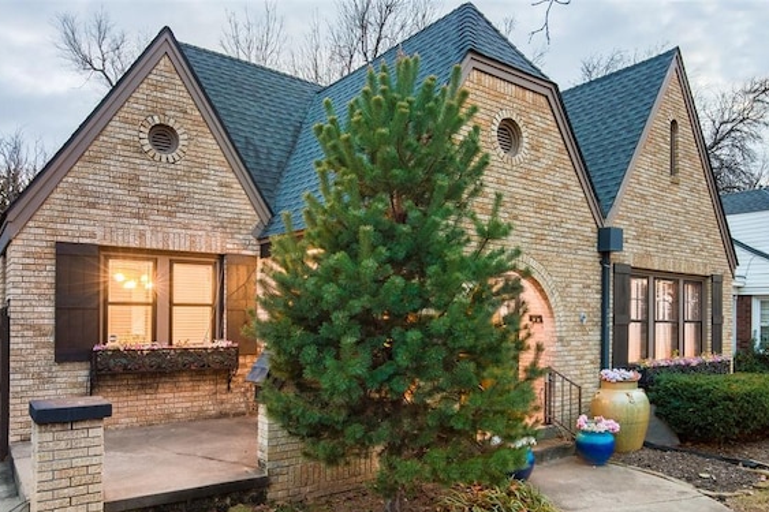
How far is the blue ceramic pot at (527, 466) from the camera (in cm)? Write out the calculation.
Opposite edges: (533, 451), (515, 479)
Actual size: about 38.4 cm
Size in pixels = sqrt((533 - 515)^2 + (479 - 451)^2) = 33 px
Focal length: about 540 px
Distance = focal length * actual size / size in pixels = 540 * 38.4 / 33 = 628.4 cm
